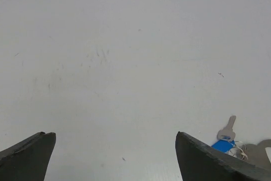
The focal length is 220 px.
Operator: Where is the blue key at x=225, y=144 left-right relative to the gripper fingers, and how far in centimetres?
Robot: It comes to 17.9 cm to the right.
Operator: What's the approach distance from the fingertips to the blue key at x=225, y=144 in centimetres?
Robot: Looks like 10.1 cm.
